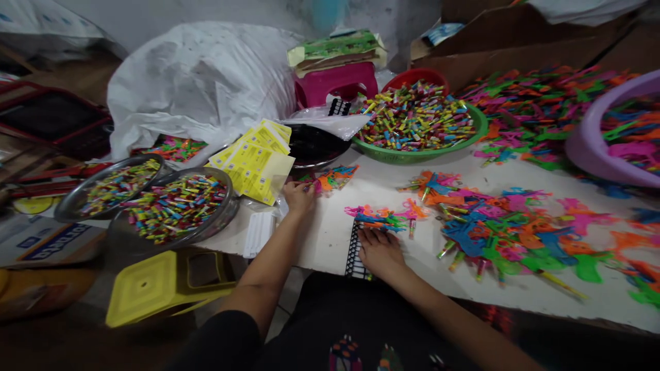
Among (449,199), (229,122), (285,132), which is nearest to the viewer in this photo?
(449,199)

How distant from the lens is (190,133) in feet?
2.29

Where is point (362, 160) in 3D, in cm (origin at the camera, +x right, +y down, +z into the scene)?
(13.7, -11.6, 56.0)

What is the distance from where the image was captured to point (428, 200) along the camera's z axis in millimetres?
439

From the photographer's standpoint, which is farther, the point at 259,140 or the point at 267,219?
the point at 259,140

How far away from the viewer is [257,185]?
1.653 feet

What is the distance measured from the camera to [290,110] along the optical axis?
68.6 cm

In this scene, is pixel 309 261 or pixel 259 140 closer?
pixel 309 261

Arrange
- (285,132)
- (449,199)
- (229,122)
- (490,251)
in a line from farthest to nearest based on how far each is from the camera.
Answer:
(229,122) > (285,132) > (449,199) > (490,251)

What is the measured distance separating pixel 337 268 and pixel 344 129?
43.4 centimetres

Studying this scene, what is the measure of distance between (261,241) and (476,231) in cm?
48.2

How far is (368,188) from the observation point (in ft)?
1.62

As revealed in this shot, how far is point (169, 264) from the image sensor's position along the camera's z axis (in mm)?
709

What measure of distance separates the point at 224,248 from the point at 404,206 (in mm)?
512

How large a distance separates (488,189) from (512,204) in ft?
0.22

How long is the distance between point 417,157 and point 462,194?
0.550 feet

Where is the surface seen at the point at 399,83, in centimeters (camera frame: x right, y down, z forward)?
(27.5, -48.8, 58.6)

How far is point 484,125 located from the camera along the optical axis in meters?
0.41

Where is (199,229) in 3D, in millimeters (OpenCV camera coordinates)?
(-285, 133, 378)

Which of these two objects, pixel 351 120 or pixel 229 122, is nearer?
pixel 351 120

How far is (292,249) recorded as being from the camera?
0.34m

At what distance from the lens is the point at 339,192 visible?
49.9 cm

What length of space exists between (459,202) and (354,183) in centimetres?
26.3
